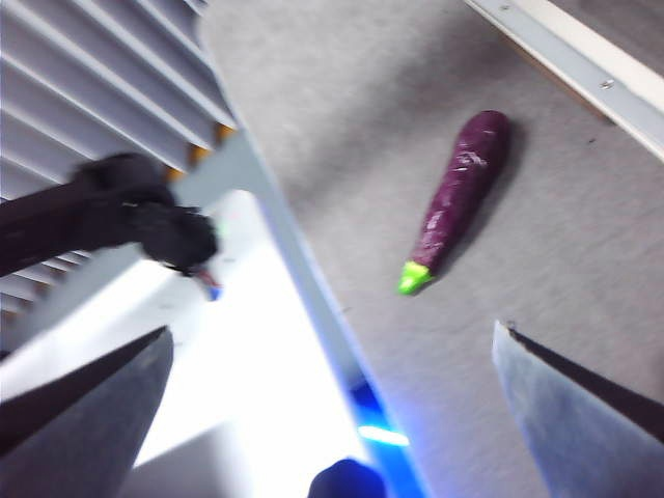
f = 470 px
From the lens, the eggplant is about 37.9 cm away.
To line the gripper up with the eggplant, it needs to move 9.5 cm to the right.
